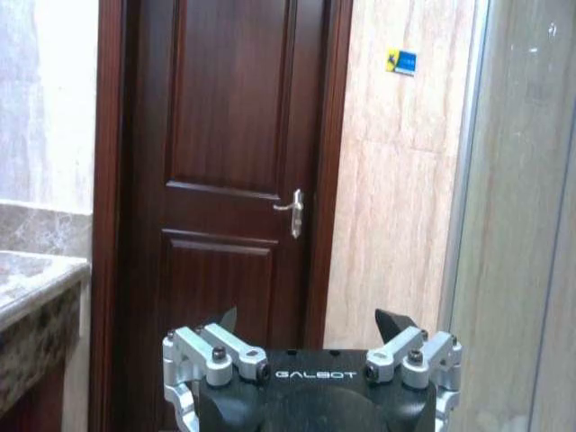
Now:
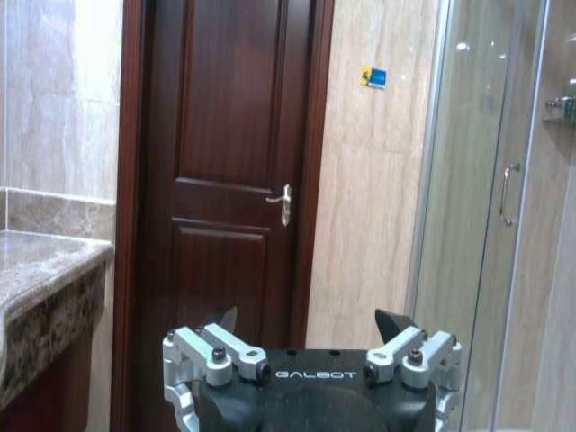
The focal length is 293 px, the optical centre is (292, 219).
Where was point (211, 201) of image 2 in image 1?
[209, 209]
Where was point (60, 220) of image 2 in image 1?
[24, 233]
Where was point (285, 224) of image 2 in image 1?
[296, 236]
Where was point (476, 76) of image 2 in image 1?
[531, 56]
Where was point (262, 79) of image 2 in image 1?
[268, 65]
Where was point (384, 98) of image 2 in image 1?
[414, 86]
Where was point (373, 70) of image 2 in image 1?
[401, 53]
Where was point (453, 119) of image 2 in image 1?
[497, 110]
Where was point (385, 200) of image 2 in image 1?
[414, 207]
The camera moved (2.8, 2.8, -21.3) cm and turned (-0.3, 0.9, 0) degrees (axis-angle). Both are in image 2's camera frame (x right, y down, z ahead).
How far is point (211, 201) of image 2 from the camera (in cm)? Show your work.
Same point in image 1: (209, 209)
Lens distortion: small
With the camera's turn undone = (209, 209) rotated by (0.3, -0.9, 0) degrees = (204, 207)
Disparity in x = 204 - 211 = -7 px, too small to triangulate
Depth ~ 134.5 cm
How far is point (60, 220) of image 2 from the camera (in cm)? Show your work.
Same point in image 1: (24, 233)
Lens distortion: small
With the camera's turn undone = (24, 233) rotated by (0.3, -0.9, 0) degrees = (15, 232)
Disparity in x = 15 - 60 = -45 px
Pixels from centre = 15 - 292 = -277 px
Depth = (focal length * move right - pixels from centre * move ahead) / disparity = (293 * 2.8 - (-277) * (-21.3)) / (-45) = (820.4 - 5900.1) / (-45) = -5079.7 / (-45) = 112.9 cm
